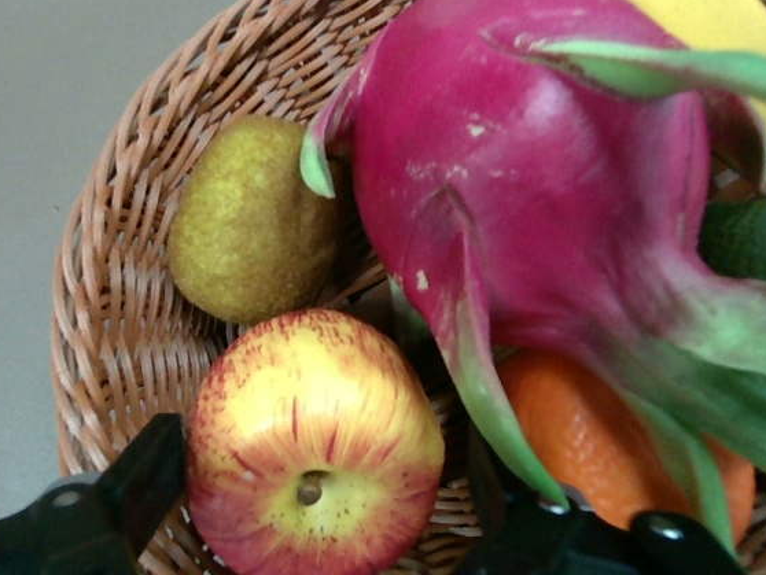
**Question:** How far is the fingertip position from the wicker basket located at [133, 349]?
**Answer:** 0.067 m

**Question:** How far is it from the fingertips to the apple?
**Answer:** 0.043 m

